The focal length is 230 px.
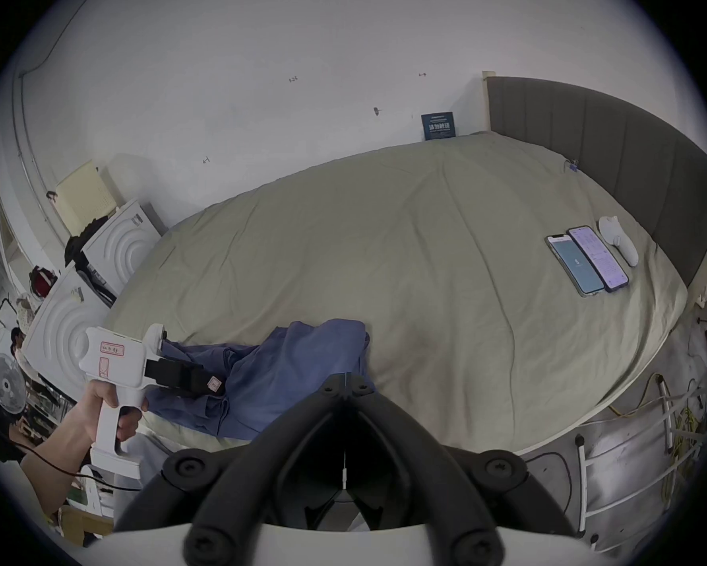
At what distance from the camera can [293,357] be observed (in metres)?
0.275

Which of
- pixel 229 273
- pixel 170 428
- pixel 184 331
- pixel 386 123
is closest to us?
pixel 170 428

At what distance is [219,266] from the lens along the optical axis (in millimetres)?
544

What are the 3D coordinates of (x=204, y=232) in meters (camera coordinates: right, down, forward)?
(-0.615, -0.208, 0.782)

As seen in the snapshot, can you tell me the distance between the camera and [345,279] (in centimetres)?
39.5

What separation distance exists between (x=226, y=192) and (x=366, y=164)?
88.8 centimetres

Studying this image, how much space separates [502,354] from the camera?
0.238 m

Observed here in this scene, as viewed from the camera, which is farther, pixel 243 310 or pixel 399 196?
pixel 399 196

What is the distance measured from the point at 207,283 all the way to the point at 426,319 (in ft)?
1.713

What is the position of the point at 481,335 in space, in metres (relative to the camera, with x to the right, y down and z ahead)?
(0.168, 0.069, 0.263)

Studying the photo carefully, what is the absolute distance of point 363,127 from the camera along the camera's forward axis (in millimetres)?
952

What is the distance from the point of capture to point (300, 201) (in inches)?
27.09

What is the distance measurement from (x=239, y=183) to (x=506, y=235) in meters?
1.300

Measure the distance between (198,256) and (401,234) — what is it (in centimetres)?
65.1

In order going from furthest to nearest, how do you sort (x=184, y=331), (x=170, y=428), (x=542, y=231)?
(x=184, y=331) > (x=542, y=231) > (x=170, y=428)

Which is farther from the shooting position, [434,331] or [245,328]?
[245,328]

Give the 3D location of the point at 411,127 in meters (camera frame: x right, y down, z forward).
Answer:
(0.304, -0.785, 0.950)

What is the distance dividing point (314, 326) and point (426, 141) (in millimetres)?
984

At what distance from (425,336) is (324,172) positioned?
31.37 inches

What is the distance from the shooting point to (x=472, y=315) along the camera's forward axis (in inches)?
11.23

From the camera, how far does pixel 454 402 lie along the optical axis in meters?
0.219

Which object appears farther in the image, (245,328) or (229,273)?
(229,273)

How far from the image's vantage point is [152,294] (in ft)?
1.897
